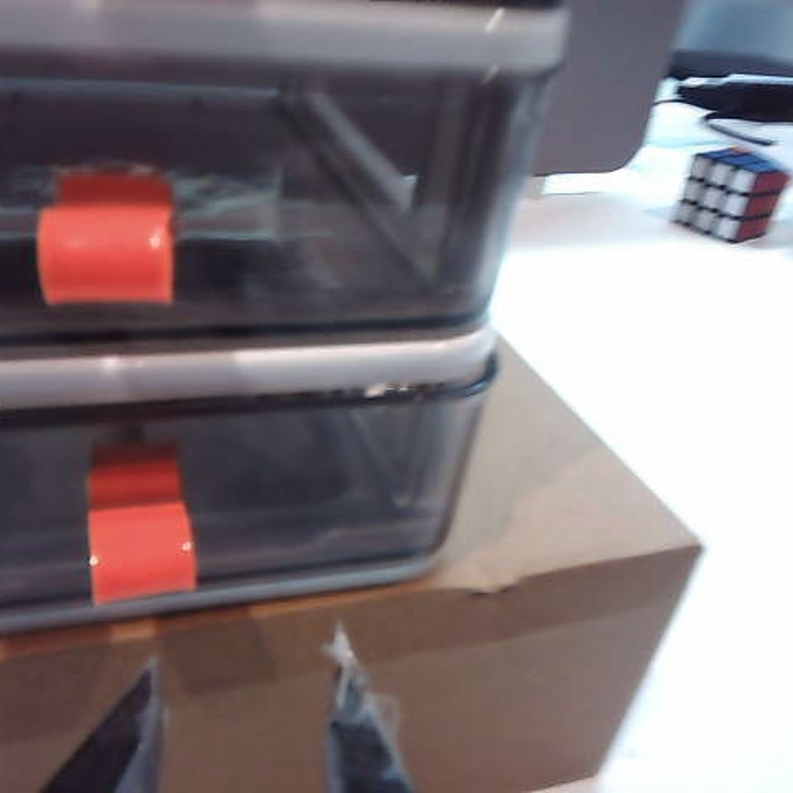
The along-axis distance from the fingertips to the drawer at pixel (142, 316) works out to 4.5 centimeters.
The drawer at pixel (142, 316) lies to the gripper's left.
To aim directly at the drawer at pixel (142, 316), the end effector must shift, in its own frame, up.
